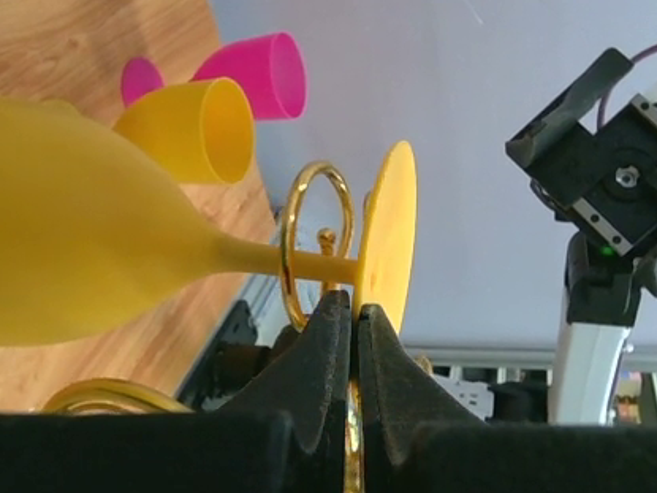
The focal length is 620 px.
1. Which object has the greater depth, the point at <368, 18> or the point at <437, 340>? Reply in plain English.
Between the point at <368, 18> and the point at <437, 340>, the more distant from the lens is the point at <437, 340>.
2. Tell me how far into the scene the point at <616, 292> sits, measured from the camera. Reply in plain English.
Judging by eye, the point at <616, 292> is 0.501 m from the camera.
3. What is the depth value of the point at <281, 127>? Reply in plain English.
The point at <281, 127> has a depth from the camera of 0.915 m.
